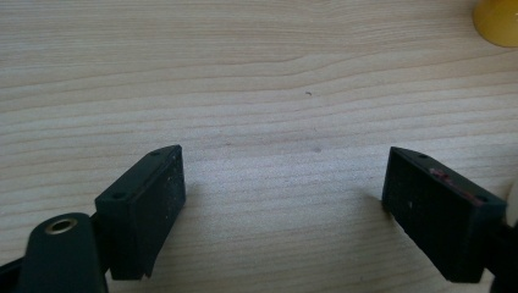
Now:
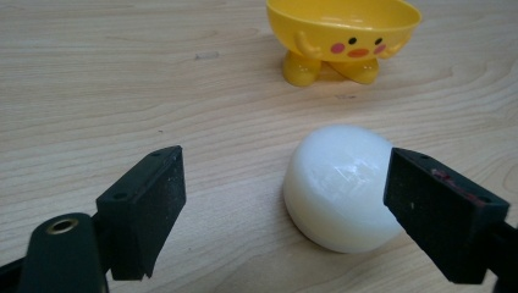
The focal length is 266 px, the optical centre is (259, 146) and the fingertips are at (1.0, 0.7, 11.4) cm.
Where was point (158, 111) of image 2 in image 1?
[304, 65]
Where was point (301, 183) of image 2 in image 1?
out of view
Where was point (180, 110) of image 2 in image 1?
[332, 66]
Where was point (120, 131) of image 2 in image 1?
[257, 87]
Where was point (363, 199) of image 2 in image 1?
out of view
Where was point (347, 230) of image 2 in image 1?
out of view
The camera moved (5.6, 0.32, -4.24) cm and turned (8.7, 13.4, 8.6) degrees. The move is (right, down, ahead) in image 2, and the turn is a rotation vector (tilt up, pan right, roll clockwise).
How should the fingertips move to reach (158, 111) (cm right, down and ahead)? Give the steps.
In image 1: (304, 65)
Lens distortion: small
With the camera's turn undone = (304, 65) rotated by (-8.7, -13.4, -8.6) degrees = (232, 107)
Shift in x = 232 - 158 = 74 px
Pixels from centre = 232 - 259 = -27 px
Depth = (focal length * move right - pixels from centre * move ahead) / shift = (266 * 5.6 - (-27) * (-4.24)) / 74 = (1489.6 - 114.48) / 74 = 1375.12 / 74 = 18.6 cm
Right of the camera = (x - centre x) * depth / focal length = (158 - 259) * 18.6 / 266 = -7.1 cm
Down from the camera = (y - centre y) * depth / focal length = (111 - 146) * 18.6 / 266 = -2.4 cm
From the fingertips = (right, down, depth) - fingertips = (-7.1, -2.4, 18.6) - (1.0, 0.7, 11.4) = (-8.1, -3.1, 7.2) cm
Between the fingers? no
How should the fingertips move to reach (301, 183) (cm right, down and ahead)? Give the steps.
In image 1: out of view, so can't triangulate
Depth by eye: about 12.9 cm
Right of the camera = (x - centre x) * depth / focal length = (301 - 259) * 12.9 / 266 = 2.0 cm
Down from the camera = (y - centre y) * depth / focal length = (183 - 146) * 12.9 / 266 = 1.8 cm
From the fingertips = (right, down, depth) - fingertips = (2.0, 1.8, 12.9) - (1.0, 0.7, 11.4) = (1.0, 1.1, 1.5) cm
Between the fingers? maybe
